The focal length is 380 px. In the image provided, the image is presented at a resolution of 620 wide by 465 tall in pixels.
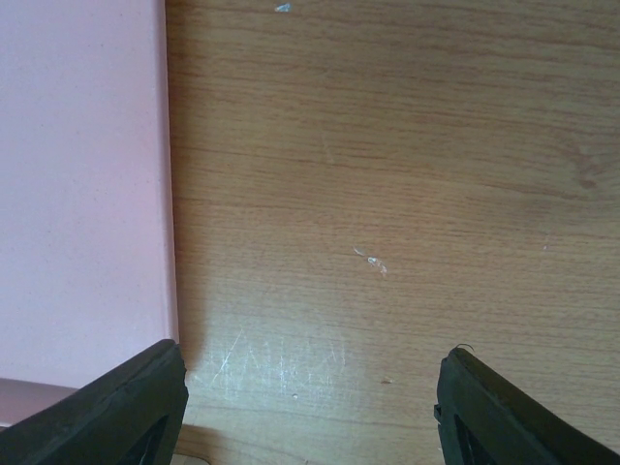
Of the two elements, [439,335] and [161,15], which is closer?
[161,15]

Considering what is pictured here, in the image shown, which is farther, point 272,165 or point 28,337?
point 28,337

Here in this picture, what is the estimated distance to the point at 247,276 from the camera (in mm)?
137

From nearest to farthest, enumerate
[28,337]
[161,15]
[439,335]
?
[161,15] → [439,335] → [28,337]

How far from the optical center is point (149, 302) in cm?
14.2

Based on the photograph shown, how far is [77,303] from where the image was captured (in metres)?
0.147

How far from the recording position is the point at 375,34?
0.362ft

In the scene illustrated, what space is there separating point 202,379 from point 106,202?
3.05 inches

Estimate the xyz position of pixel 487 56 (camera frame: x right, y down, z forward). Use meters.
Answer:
(0.051, -0.050, 0.108)

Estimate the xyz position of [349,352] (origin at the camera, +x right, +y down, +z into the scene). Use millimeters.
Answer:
(14, 44, 140)

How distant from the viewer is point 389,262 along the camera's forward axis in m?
0.128

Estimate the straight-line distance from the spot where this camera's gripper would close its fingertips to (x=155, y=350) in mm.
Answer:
38

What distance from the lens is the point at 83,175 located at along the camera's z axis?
0.433 ft

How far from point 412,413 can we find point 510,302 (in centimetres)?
5.6

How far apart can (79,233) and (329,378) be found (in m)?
0.107

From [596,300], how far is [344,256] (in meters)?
0.084

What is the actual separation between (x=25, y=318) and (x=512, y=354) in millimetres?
188

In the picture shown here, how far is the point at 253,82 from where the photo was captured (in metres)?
0.118

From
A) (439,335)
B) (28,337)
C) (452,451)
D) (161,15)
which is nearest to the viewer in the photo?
(452,451)

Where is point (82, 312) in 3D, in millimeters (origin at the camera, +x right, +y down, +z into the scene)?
(-89, 32, 148)

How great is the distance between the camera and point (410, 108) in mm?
115

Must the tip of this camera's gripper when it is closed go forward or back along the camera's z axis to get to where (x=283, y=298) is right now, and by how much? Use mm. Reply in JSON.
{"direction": "forward", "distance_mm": 42}

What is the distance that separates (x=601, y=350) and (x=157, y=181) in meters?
0.162

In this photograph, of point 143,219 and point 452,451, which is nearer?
point 452,451

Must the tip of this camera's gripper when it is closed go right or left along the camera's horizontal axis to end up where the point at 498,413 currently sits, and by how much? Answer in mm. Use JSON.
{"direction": "right", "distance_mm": 31}

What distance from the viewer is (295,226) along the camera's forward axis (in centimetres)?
12.9

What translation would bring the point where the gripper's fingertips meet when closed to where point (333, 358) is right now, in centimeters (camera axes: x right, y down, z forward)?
(0.8, 1.4, 4.6)
